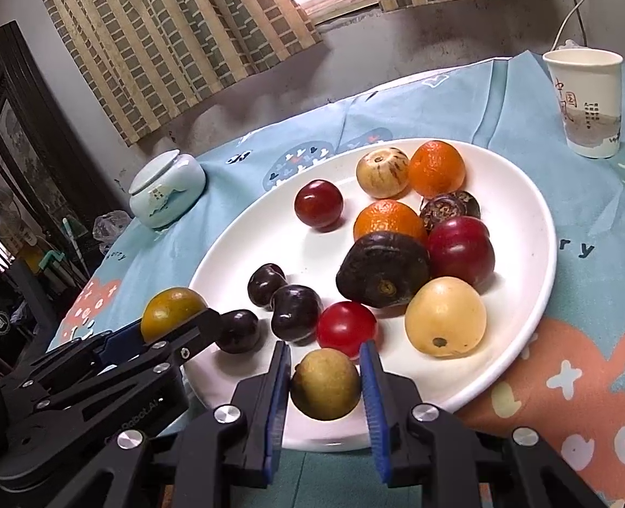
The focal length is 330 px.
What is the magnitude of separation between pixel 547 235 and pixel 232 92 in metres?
1.116

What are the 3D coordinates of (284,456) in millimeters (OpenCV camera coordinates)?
(-16, 108, 154)

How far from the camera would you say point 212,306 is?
247mm

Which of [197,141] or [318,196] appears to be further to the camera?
[197,141]

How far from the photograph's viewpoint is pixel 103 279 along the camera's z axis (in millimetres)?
471

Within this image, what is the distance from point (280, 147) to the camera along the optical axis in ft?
1.535

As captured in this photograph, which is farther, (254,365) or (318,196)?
(318,196)

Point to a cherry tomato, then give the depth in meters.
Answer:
[346,329], 0.161 meters

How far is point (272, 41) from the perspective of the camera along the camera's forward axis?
783mm

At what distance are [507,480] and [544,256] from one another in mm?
118

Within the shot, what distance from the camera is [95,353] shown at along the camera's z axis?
0.153m

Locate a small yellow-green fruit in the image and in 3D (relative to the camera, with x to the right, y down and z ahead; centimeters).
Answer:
(324,392), at (0.4, 4.6, 10.3)

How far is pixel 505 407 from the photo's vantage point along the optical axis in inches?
4.84

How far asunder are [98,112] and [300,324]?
5.012 feet

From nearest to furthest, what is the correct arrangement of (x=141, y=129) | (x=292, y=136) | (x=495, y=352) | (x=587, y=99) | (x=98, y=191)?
(x=495, y=352) < (x=587, y=99) < (x=292, y=136) < (x=141, y=129) < (x=98, y=191)

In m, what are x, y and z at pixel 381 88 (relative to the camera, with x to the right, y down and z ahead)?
(0.109, -0.270, 0.484)

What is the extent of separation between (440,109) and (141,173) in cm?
46.1

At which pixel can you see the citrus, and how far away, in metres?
[169,311], 0.168 metres

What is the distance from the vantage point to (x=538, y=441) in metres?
0.055

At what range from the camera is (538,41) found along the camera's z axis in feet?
2.114
